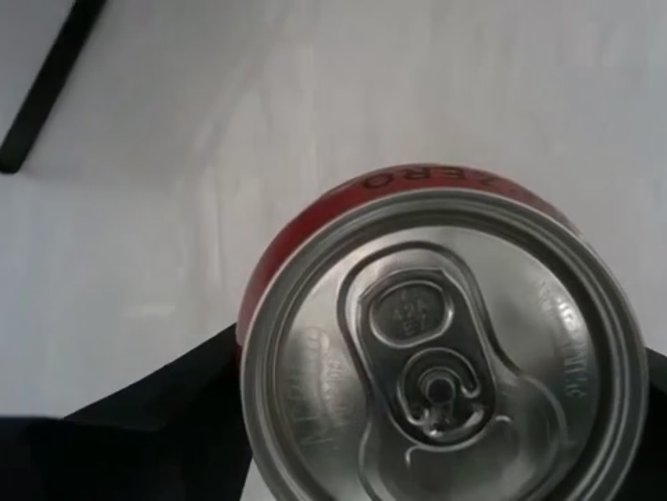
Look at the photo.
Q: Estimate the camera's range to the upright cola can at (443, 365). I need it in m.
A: 0.069 m
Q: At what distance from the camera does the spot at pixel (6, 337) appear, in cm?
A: 19.3 cm
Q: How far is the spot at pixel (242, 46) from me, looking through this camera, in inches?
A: 7.2 in
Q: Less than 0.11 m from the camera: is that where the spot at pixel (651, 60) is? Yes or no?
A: no
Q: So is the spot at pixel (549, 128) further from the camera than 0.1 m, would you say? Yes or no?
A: yes
